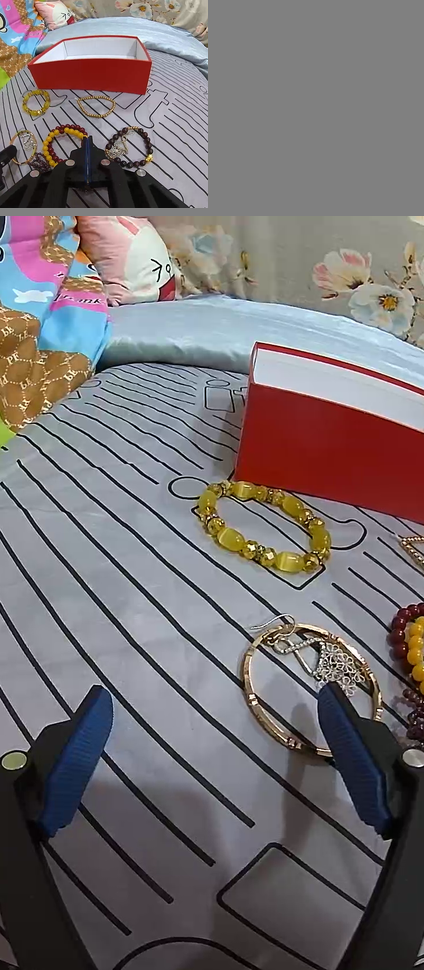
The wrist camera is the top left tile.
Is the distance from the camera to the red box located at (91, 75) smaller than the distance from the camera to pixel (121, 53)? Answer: yes
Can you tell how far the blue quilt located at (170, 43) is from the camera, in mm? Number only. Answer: 364
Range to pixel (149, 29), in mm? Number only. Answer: 581
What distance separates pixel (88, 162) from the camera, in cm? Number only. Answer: 7.8
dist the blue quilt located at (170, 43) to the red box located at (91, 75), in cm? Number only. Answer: 40.3
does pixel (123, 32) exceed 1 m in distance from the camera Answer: no
